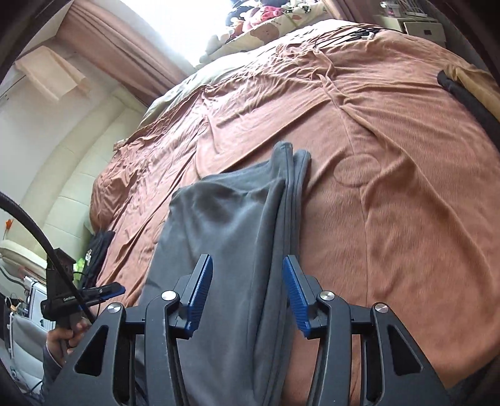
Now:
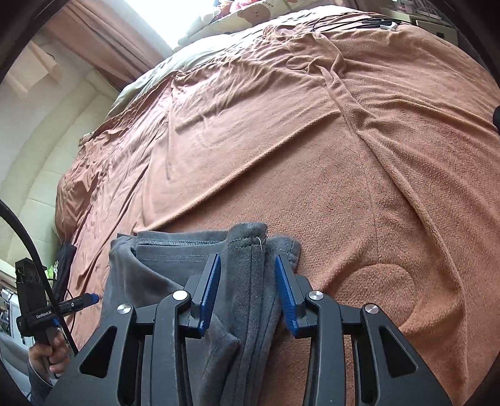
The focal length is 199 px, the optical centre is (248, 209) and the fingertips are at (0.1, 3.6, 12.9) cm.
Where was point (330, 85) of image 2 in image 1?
[325, 85]
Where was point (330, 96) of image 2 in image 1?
[325, 91]
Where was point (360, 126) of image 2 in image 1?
[341, 103]
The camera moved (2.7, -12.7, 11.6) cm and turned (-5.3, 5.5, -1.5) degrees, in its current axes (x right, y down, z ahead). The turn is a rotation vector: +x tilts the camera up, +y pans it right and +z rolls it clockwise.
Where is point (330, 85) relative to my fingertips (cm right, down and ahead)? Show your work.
In image 1: (325, 85)
Lens distortion: too large to triangulate
Depth ≈ 22.0 cm
Right of the camera ≈ 11.6 cm
Down from the camera ≈ -17.5 cm
Offset = (right, down, depth) - fingertips = (11.6, -17.5, 22.0) - (0.1, 3.6, 12.9) = (11.5, -21.1, 9.1) cm
Would the fingertips close on that exact spot? no
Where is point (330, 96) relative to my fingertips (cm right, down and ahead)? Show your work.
In image 1: (325, 91)
Lens distortion: too large to triangulate
Depth ≈ 21.6 cm
Right of the camera ≈ 10.9 cm
Down from the camera ≈ -15.2 cm
Offset = (right, down, depth) - fingertips = (10.9, -15.2, 21.6) - (0.1, 3.6, 12.9) = (10.8, -18.8, 8.7) cm
Would the fingertips close on that exact spot? no
